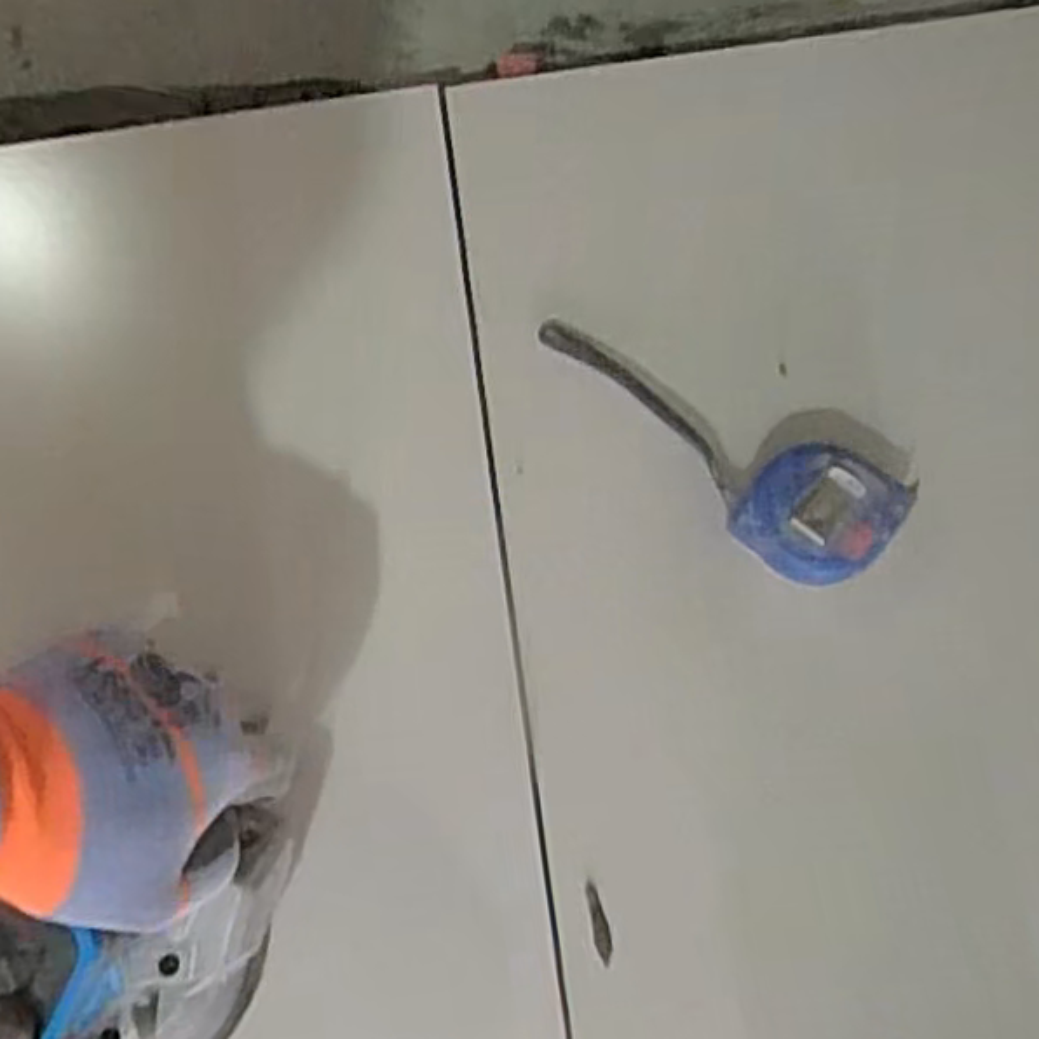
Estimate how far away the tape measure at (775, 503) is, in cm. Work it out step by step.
Endpoints: (545, 320), (869, 565)
Physical size ≈ 19.3 cm
Apparent size = √((869 − 545)² + (565 − 320)²) = 406 px
Focal length ≈ 1090 px
Distance = focal length × physical size / apparent size = 1090 × 19.3 / 406 = 51.8 cm
